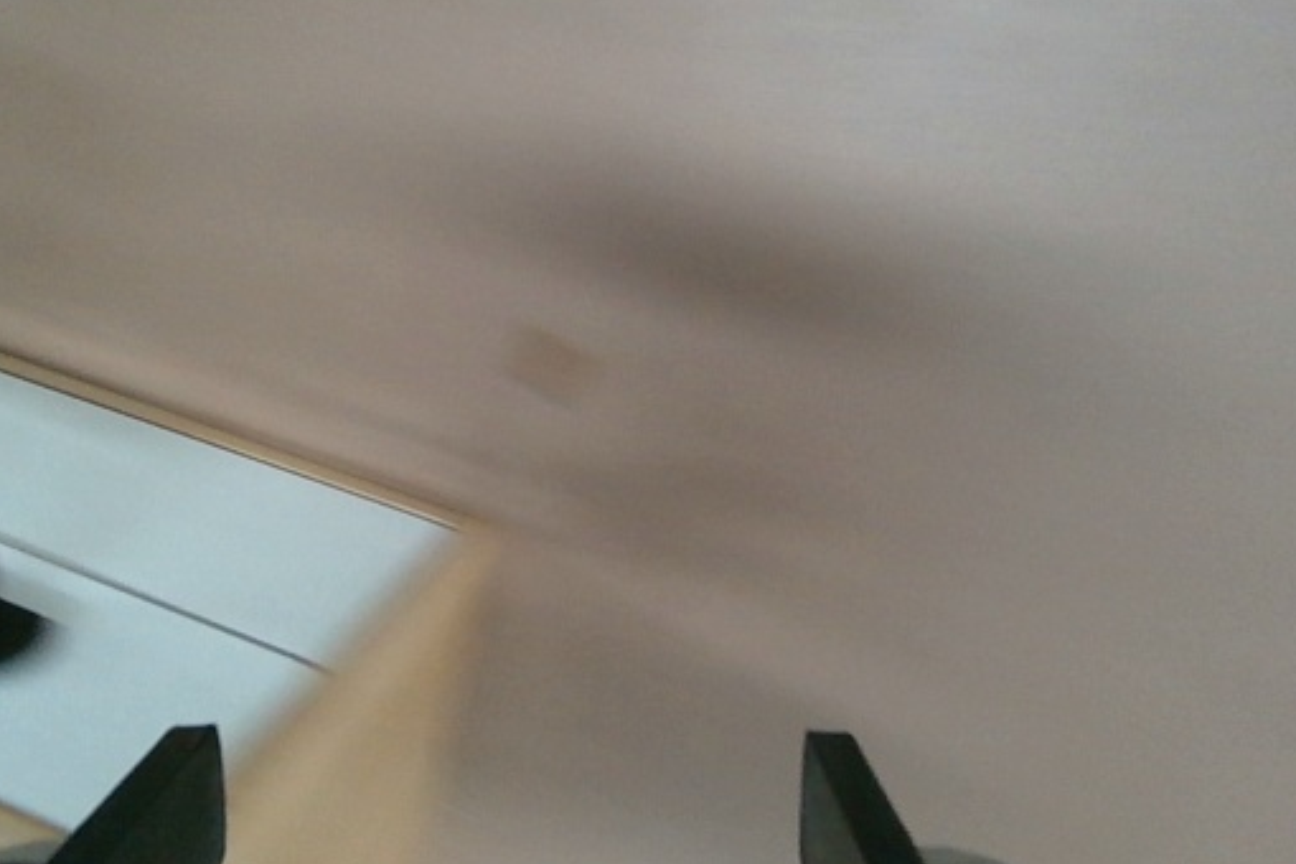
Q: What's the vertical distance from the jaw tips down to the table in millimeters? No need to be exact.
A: 203
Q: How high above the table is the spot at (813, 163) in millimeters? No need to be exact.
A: 0
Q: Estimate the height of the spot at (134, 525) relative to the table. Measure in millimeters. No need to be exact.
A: 82
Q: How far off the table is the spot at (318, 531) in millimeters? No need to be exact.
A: 49
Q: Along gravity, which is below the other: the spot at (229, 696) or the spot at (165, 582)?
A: spot at (165, 582)
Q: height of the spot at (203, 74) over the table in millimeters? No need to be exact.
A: 0
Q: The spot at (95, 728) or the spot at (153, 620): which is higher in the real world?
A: spot at (95, 728)
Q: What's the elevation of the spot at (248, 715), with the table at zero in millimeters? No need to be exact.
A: 141
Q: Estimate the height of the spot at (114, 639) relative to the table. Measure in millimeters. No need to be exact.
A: 132
